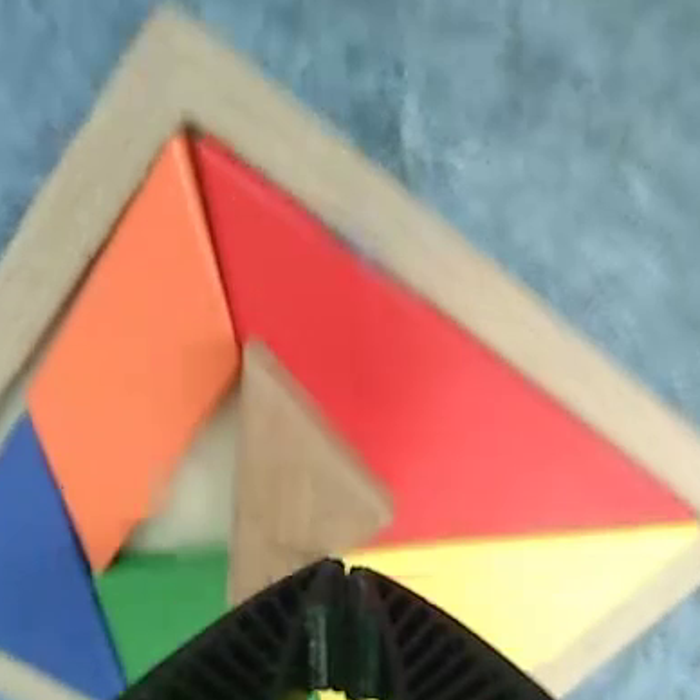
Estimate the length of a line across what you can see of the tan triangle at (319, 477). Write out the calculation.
Physical span: about 2.2 cm
Endpoints: (237, 472), (375, 481)
Apparent span = sqrt((375 - 237)^2 + (481 - 472)^2) = 138 px
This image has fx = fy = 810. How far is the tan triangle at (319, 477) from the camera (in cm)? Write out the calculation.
Distance from the camera = focal length * physical span / apparent span = 810 * 2.2 / 138 = 12.9 cm
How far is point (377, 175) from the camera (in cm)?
11.3
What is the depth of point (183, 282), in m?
0.118
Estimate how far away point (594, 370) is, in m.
0.124
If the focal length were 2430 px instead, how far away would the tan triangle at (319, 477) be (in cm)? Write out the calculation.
Distance from the camera = focal length * physical span / apparent span = 2430 * 2.2 / 138 = 38.7 cm
